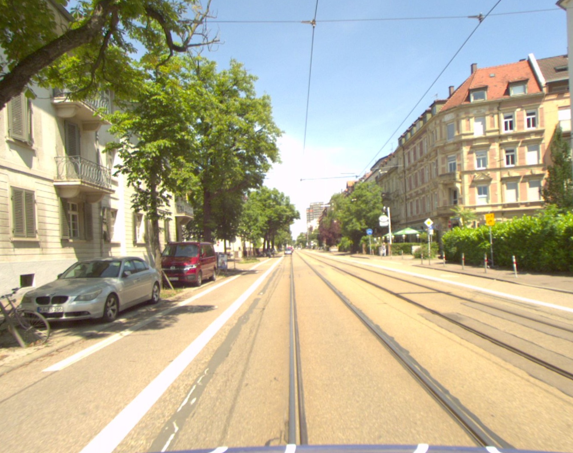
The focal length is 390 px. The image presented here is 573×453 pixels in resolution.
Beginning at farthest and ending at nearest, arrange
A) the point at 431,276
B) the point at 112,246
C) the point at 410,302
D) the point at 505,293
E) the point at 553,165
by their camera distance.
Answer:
the point at 553,165, the point at 112,246, the point at 431,276, the point at 505,293, the point at 410,302

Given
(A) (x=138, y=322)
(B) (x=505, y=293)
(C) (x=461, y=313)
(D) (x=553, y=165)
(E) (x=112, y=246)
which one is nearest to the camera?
(C) (x=461, y=313)

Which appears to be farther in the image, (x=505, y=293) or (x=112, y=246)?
(x=112, y=246)

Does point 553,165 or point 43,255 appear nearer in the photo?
point 43,255

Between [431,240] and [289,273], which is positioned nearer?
[289,273]

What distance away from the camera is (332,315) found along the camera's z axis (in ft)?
30.7

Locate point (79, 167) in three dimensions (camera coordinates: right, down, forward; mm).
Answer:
(-9174, -2543, 17627)

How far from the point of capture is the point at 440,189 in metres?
43.6

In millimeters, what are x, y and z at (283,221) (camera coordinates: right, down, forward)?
(-567, -764, 66319)

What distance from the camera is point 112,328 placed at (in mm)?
8723

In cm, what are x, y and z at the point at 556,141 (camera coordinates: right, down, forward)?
(2331, -726, 3387)

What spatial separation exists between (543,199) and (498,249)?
23392 millimetres

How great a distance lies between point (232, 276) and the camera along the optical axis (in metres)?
24.4

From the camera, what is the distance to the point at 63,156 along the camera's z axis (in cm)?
1636

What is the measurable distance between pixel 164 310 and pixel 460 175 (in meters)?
38.2

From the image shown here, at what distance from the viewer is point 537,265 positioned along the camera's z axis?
17094 millimetres

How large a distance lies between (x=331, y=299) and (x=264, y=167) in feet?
53.4

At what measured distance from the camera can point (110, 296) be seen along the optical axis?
8729 millimetres

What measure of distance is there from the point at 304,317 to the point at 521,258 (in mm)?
14010

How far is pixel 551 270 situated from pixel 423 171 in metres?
35.2

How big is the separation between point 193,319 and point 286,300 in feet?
11.2

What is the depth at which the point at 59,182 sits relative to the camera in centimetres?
1594

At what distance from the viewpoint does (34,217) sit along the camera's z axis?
47.0 ft
